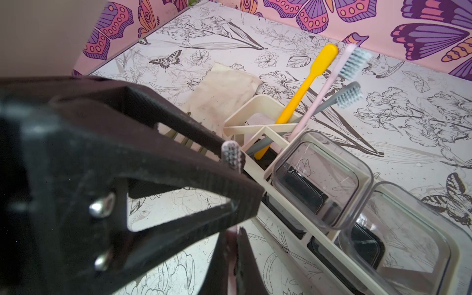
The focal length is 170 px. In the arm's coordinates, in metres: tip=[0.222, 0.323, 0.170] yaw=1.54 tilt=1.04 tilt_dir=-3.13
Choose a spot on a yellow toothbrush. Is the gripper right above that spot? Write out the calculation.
Yellow toothbrush: at (330, 50)
Spot straight below the gripper: (240, 251)
Offset right in the image ≈ 0.082 m
Offset up in the image ≈ 0.130 m
Image right, in the arm's axes = (cos(yaw), sin(yaw)) = (cos(1.54), sin(1.54)) = (0.031, 1.000)
Image up, in the arm's axes = (-sin(yaw), cos(yaw)) = (-1.000, 0.031)
Move = offset right × image right + offset up × image up = 0.082 × (0.031, 1.000) + 0.130 × (-1.000, 0.031) = (-0.127, 0.086) m
New position = tip + move = (0.222, 0.323) + (-0.127, 0.086) = (0.095, 0.409) m
Distance to move = √((-0.127)² + 0.086²) = 0.153 m
Lined up (within 0.02 m)? 0.153 ≥ 0.02, so no
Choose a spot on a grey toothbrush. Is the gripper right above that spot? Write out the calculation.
Grey toothbrush: at (348, 94)
Spot straight below the gripper: (240, 251)
Offset right in the image ≈ 0.104 m
Offset up in the image ≈ 0.110 m
Image right, in the arm's axes = (cos(yaw), sin(yaw)) = (cos(1.54), sin(1.54)) = (0.031, 1.000)
Image up, in the arm's axes = (-sin(yaw), cos(yaw)) = (-1.000, 0.031)
Move = offset right × image right + offset up × image up = 0.104 × (0.031, 1.000) + 0.110 × (-1.000, 0.031) = (-0.107, 0.107) m
New position = tip + move = (0.222, 0.323) + (-0.107, 0.107) = (0.115, 0.430) m
Distance to move = √((-0.107)² + 0.107²) = 0.151 m
Lined up (within 0.02 m)? 0.151 ≥ 0.02, so no
